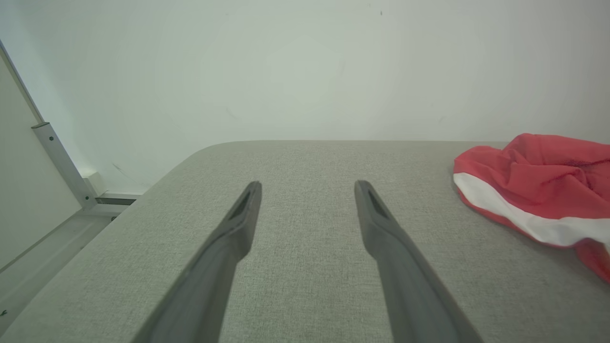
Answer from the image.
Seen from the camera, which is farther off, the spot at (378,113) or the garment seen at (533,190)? spot at (378,113)
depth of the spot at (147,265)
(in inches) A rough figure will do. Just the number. 10
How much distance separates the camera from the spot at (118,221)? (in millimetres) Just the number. 316
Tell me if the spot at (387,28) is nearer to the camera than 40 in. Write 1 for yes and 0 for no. 1
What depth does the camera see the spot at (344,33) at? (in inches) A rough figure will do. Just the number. 21
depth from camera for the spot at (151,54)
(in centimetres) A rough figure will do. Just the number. 61
